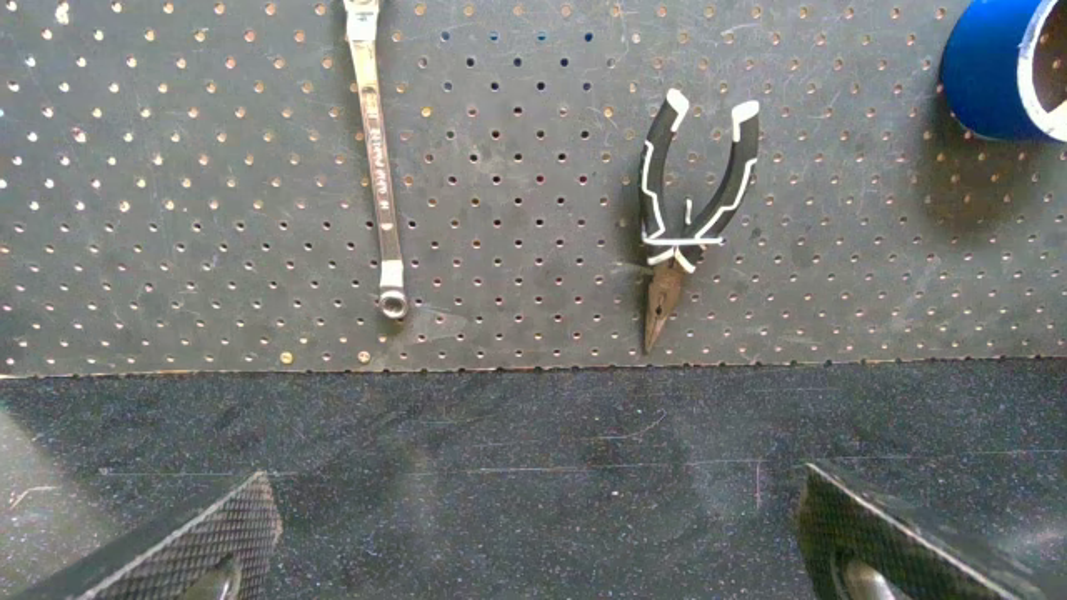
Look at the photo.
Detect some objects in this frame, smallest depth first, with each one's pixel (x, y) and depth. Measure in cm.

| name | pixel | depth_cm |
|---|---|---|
| blue cylinder | [987, 60] | 27.9 |
| black needle-nose pliers | [674, 247] | 30.3 |
| silver combination wrench | [374, 154] | 30.9 |
| grey pegboard | [184, 185] | 31.8 |

